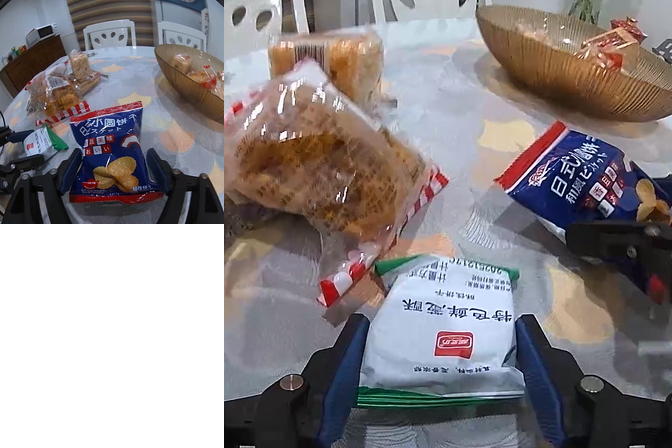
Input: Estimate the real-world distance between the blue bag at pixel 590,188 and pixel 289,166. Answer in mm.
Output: 141 mm
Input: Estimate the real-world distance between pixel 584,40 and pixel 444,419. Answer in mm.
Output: 487 mm
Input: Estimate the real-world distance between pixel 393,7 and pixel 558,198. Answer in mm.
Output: 716 mm
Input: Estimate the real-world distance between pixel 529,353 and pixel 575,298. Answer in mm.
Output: 69 mm
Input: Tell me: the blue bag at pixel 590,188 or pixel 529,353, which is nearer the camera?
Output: Pixel 529,353
